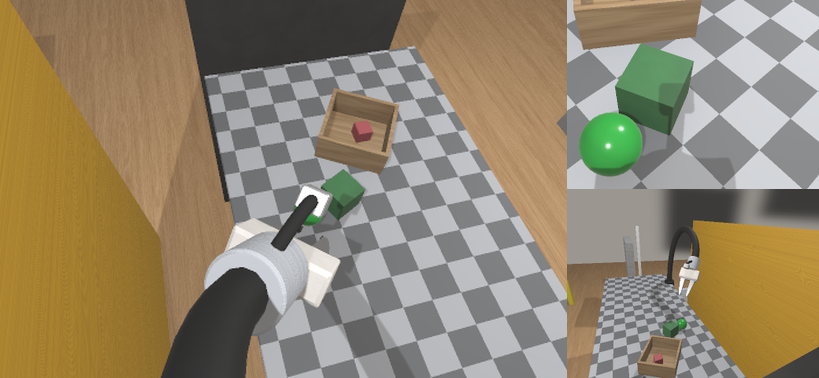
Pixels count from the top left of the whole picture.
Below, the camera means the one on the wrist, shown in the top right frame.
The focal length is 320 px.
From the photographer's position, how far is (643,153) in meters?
0.319

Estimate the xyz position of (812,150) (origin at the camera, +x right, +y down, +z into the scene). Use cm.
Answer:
(12.0, 5.6, 34.3)

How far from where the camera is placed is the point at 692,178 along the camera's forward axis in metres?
0.311

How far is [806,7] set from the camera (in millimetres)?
464

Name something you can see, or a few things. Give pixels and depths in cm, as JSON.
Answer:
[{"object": "ball", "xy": [610, 144], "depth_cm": 26.2}, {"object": "block", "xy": [654, 88], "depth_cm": 29.3}]

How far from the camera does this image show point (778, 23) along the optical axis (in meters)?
0.439

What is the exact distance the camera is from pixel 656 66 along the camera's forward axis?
307 millimetres

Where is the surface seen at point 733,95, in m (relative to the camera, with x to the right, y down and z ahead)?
(0.046, 0.001, 0.368)

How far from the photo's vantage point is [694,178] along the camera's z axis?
31.2 cm

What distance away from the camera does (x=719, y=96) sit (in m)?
0.365

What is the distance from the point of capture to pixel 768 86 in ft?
1.248
